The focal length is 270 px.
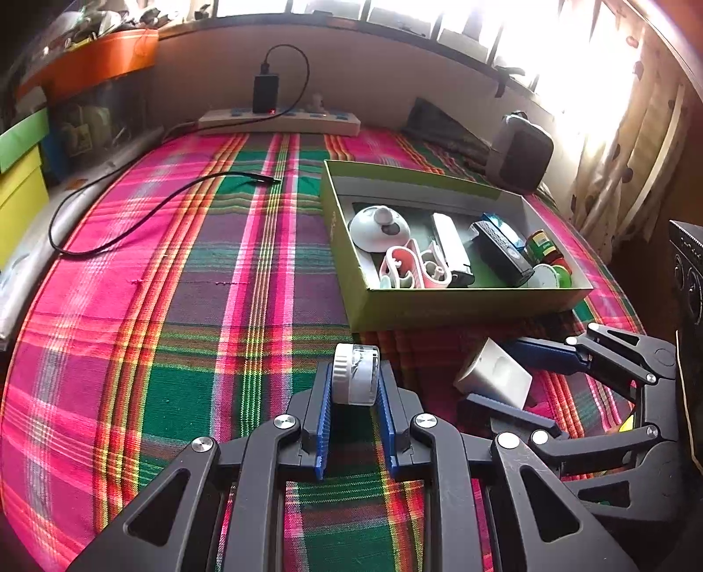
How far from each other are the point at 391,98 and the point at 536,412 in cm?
54.6

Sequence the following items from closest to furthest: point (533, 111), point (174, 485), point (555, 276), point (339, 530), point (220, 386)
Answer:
point (174, 485)
point (339, 530)
point (220, 386)
point (555, 276)
point (533, 111)

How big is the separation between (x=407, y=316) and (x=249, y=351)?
0.280 ft

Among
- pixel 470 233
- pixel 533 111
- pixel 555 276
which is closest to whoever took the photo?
pixel 555 276

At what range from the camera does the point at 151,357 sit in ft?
0.373

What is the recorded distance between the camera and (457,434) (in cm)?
7.1

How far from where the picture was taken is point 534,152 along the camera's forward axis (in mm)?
326

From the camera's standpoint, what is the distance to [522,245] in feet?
0.748

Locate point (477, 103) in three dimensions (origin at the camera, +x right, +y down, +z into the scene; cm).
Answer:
(27.1, -42.0, 42.2)

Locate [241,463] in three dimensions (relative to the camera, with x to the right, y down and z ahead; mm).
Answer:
(-32, 48, 64)

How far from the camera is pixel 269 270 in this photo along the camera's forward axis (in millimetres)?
167

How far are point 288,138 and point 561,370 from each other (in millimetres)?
412

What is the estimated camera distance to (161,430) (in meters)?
0.094

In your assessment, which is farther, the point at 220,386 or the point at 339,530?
the point at 220,386

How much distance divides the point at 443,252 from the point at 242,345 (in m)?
0.158

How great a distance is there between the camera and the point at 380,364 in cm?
11.7

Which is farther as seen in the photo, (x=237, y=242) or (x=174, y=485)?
(x=237, y=242)

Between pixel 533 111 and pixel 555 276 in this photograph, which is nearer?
pixel 555 276

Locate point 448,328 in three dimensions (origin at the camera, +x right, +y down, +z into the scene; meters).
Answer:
(0.062, 0.018, 0.165)

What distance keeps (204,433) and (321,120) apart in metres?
0.420

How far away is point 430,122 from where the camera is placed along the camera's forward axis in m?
0.442

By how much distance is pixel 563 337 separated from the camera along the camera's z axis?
185mm

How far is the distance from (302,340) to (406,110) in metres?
0.518
